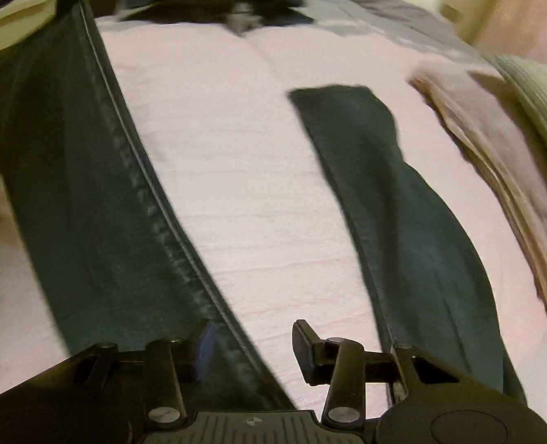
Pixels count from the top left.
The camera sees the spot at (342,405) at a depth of 0.059 metres.
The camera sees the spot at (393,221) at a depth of 0.349 metres.
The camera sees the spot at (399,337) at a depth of 0.276 metres.
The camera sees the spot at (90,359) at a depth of 0.069 metres.
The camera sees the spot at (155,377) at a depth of 0.065 metres.
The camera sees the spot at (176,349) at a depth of 0.084 metres.
